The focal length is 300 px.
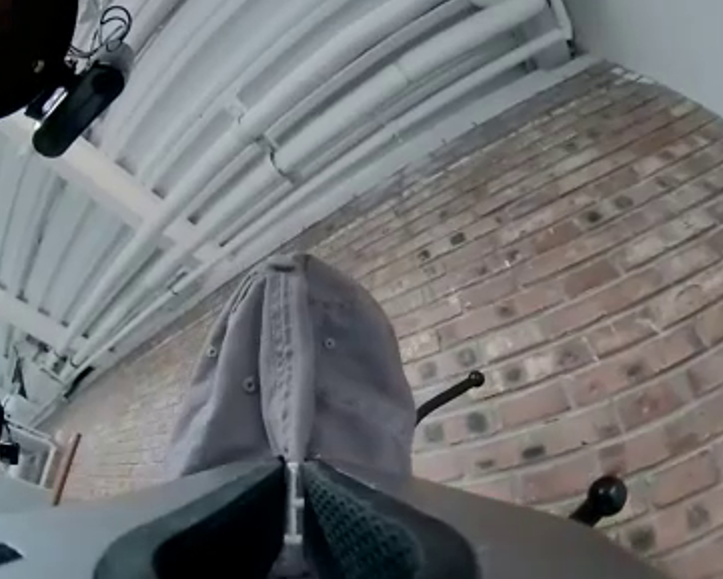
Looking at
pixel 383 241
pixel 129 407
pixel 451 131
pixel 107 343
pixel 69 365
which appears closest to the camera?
pixel 383 241

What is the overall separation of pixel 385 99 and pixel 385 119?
0.126 m

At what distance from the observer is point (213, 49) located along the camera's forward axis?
0.946 meters

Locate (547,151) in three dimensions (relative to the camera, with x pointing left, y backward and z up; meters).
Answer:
(-0.515, -0.759, 0.370)

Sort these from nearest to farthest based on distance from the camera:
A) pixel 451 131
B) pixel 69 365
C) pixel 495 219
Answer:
pixel 495 219 < pixel 451 131 < pixel 69 365

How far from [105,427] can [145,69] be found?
1923mm

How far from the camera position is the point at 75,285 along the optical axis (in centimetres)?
163.5

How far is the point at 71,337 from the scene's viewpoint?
1.450m

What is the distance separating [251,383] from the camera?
0.404ft

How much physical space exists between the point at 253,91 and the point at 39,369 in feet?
10.313

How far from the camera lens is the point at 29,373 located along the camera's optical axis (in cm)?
180.4

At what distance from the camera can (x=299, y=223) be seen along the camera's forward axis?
4.038 ft

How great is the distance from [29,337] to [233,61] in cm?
326.0

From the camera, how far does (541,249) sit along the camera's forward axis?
618 millimetres

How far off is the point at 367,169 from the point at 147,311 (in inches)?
53.05

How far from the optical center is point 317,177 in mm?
1054

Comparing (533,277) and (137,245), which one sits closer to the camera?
(533,277)

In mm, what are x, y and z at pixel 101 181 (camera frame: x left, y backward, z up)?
(1205, -1061, 552)

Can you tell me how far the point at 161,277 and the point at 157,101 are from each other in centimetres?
82.9

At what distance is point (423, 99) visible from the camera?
936 mm

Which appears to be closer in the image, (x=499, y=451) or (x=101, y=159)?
(x=499, y=451)

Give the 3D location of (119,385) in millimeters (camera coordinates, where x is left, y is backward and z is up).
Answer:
(1524, -1466, -618)

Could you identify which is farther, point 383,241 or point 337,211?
point 337,211
